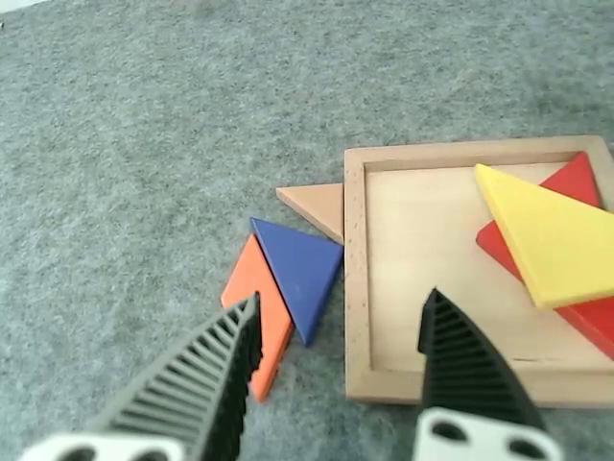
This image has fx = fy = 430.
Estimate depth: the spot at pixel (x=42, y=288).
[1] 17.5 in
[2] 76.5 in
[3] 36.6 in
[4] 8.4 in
4
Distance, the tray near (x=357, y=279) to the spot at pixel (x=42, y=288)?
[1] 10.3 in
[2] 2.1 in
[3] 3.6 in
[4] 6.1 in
4
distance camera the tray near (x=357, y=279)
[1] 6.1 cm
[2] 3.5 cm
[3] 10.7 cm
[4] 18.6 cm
4
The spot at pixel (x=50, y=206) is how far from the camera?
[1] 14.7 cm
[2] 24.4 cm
2
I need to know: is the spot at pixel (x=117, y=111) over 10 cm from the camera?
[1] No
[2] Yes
2
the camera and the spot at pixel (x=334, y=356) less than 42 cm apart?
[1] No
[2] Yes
2
